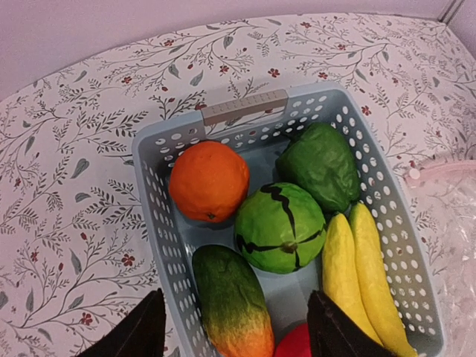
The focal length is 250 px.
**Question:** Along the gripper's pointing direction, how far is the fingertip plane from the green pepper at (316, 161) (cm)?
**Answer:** Approximately 13.9 cm

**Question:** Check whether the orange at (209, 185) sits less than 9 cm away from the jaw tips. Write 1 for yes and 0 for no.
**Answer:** 0

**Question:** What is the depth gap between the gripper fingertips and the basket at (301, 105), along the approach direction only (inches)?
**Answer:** Approximately 7.2 in

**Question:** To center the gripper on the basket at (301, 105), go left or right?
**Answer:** Right

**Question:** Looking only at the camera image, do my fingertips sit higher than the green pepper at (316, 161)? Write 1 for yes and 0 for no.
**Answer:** 0

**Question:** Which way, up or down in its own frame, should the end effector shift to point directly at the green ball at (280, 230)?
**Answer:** Down

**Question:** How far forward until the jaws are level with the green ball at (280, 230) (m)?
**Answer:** Approximately 0.083 m

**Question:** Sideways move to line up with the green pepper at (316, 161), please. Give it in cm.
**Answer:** 7.0 cm to the right

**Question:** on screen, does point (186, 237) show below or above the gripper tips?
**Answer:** Above

